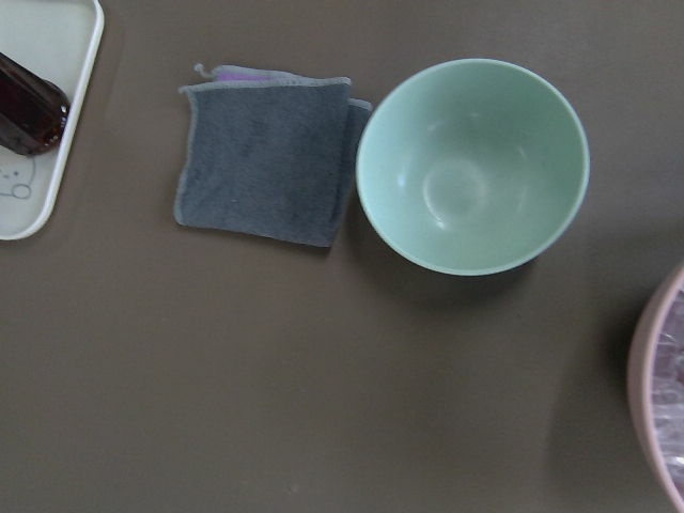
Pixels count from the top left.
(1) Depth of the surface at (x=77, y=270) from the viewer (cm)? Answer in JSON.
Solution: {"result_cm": 39.6}
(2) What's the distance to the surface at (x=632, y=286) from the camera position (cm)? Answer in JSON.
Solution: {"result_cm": 32.1}
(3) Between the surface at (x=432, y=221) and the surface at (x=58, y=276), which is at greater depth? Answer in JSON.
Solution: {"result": "surface at (x=58, y=276)"}
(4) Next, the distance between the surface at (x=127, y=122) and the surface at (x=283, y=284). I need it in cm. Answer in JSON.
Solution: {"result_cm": 19.1}
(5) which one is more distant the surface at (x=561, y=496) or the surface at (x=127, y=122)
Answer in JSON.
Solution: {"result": "surface at (x=127, y=122)"}
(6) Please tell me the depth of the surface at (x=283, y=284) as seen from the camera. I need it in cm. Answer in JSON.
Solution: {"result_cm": 36.5}
